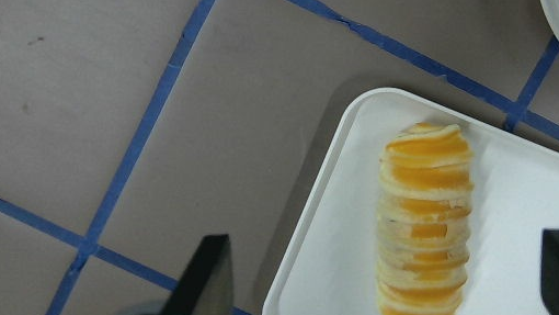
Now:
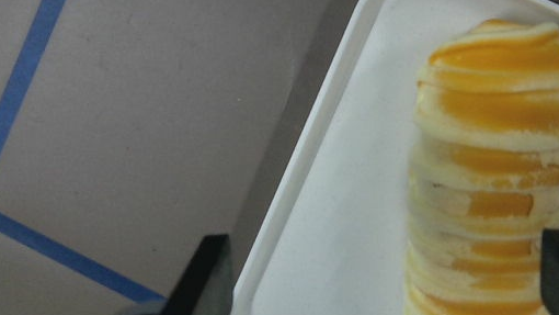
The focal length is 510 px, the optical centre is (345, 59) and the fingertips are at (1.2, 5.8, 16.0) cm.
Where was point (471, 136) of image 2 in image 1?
[410, 192]
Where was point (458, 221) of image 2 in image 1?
[405, 241]
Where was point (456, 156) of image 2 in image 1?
[402, 204]
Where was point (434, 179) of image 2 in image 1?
[391, 217]
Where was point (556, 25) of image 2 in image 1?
[457, 126]
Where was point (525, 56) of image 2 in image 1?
[439, 146]
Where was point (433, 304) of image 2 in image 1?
[393, 292]
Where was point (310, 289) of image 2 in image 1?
[316, 289]
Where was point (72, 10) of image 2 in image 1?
[165, 117]
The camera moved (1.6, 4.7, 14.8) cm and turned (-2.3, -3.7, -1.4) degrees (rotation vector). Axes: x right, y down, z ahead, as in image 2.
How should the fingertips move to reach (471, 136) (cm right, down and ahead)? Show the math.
Match in image 1: (410, 192)
Lens distortion: small, but the parallax is too slight for a reliable depth
Depth by eye ≈ 19.0 cm
Right of the camera = (x - centre x) × depth / focal length = (471 - 345) × 19.0 / 510 = 4.7 cm
Down from the camera = (y - centre y) × depth / focal length = (136 - 59) × 19.0 / 510 = 2.9 cm
Offset = (right, down, depth) - fingertips = (4.7, 2.9, 19.0) - (1.2, 5.8, 16.0) = (3.5, -2.9, 3.0) cm
Between the fingers? no
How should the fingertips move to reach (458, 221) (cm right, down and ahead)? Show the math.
Match in image 1: (405, 241)
Lens distortion: small
Without the rotation = (405, 241) rotated by (2.3, 3.7, 1.4) degrees = (433, 222)
Disparity in x = 433 - 458 = -25 px
Pixels from centre = 433 - 345 = 88 px
Depth = (focal length × move right - pixels from centre × move ahead) / disparity = (510 × 1.6 - 88 × 14.8) / (-25) = (816 - 1302.4) / (-25) = -486.4 / (-25) = 19.5 cm
Right of the camera = (x - centre x) × depth / focal length = (458 - 345) × 19.5 / 510 = 4.3 cm
Down from the camera = (y - centre y) × depth / focal length = (221 - 59) × 19.5 / 510 = 6.2 cm
Offset = (right, down, depth) - fingertips = (4.3, 6.2, 19.5) - (1.2, 5.8, 16.0) = (3.1, 0.4, 3.5) cm
Between the fingers? no
